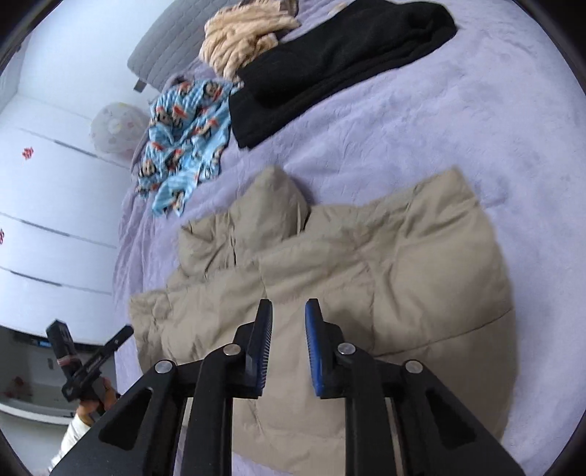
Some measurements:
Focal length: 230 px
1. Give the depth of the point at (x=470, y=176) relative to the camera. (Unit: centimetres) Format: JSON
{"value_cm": 15.9}
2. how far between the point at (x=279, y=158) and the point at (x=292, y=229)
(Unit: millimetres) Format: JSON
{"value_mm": 142}
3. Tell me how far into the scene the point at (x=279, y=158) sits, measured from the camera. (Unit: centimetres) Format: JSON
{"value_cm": 31.6}
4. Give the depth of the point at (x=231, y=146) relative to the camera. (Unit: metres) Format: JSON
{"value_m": 0.429}
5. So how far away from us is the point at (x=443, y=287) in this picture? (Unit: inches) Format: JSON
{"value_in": 5.2}
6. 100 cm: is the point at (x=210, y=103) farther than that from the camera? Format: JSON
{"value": false}
